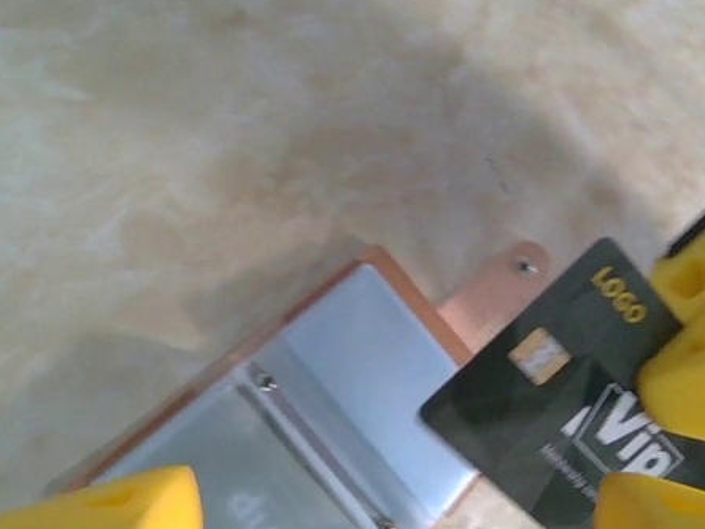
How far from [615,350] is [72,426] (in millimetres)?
178

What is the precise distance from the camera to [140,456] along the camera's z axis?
0.214 metres

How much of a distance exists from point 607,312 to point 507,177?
0.678 feet

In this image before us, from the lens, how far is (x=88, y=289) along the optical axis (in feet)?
0.763

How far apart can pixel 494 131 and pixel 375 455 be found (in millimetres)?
183

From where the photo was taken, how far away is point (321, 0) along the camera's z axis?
317 millimetres

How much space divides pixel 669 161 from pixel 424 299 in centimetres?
20.7

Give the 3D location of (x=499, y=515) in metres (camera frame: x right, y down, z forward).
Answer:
(0.062, 0.106, 0.258)

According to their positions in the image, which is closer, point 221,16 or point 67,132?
point 67,132

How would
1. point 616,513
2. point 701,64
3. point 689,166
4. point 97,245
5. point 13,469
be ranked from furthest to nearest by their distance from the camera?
1. point 701,64
2. point 689,166
3. point 97,245
4. point 13,469
5. point 616,513

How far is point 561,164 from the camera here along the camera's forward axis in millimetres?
340

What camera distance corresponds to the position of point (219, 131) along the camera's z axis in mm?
273

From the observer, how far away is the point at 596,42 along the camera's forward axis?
0.387 metres

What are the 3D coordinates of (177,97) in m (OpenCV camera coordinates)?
(-0.074, -0.071, 0.271)

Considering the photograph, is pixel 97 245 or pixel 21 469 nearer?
pixel 21 469

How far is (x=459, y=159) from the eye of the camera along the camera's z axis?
0.314 meters

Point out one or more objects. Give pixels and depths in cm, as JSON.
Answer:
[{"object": "dark credit card", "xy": [562, 396], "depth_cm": 12.9}]

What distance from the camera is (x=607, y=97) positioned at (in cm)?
37.3
